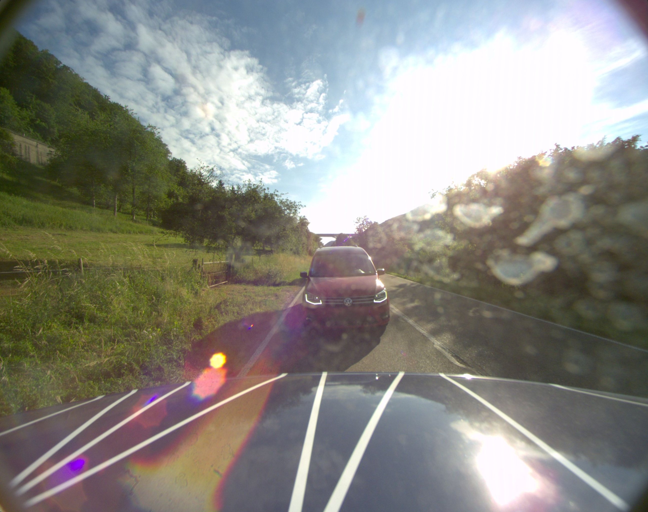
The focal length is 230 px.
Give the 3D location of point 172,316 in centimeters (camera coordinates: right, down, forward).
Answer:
(-309, 117, 459)

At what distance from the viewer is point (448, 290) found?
31.4 feet

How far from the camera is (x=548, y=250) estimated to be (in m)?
9.28

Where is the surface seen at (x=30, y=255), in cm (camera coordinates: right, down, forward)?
(-1581, -17, 1222)

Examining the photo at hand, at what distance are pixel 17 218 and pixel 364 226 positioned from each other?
58.8 meters

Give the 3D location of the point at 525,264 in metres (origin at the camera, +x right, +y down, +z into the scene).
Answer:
(9.07, 0.26, 10.31)

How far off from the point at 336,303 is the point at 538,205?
436 inches

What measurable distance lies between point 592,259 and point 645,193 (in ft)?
7.69

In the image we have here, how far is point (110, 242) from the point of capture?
2114cm

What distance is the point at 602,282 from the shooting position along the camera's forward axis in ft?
26.1

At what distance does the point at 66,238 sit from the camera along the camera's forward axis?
1902 cm

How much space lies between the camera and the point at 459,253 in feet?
51.5

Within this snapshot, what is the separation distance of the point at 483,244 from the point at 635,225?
15.3 ft

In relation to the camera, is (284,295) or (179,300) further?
(284,295)

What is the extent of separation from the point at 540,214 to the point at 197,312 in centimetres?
1386

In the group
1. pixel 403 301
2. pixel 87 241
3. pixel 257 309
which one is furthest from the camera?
pixel 87 241

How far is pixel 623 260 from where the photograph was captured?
7.24 metres

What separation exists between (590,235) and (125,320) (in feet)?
45.0

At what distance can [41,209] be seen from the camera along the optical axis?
22.5 m

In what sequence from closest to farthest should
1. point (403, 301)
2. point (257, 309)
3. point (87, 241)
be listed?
1. point (257, 309)
2. point (403, 301)
3. point (87, 241)

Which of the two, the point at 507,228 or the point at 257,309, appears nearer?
the point at 257,309

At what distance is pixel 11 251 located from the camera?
12.2 meters

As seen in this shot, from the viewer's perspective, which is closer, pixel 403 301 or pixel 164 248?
pixel 403 301
